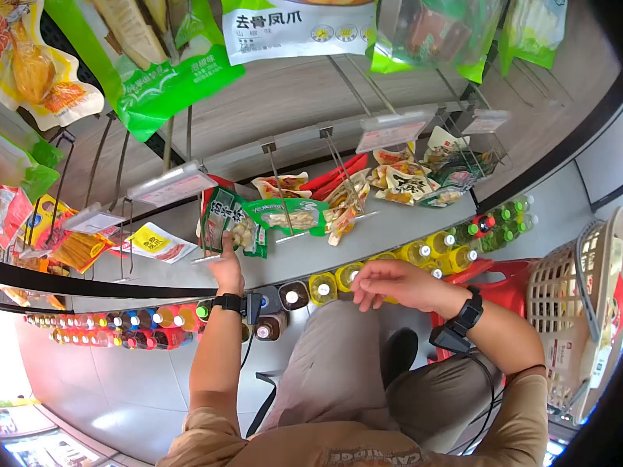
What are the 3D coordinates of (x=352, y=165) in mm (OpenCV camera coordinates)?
(90, -142, 492)

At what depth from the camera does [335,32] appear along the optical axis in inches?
6.66

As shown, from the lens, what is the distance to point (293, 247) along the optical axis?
0.717 meters

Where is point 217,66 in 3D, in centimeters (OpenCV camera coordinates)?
(-9.3, -17.2, 18.7)

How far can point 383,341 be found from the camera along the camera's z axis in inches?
29.12

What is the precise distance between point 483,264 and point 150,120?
3.042ft

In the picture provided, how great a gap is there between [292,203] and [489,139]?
61.9 cm

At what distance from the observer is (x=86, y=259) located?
1.255 feet

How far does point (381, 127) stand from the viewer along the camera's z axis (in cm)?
15.1

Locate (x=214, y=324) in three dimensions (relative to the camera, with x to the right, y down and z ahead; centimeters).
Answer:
(-18.3, 18.2, 41.7)

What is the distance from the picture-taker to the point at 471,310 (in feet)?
0.937

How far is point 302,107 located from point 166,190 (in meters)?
0.384

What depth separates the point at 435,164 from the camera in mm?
582

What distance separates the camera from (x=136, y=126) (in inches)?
6.22

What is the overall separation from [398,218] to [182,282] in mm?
727

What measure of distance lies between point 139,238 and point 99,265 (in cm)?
32.7

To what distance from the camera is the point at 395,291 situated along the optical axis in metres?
0.329
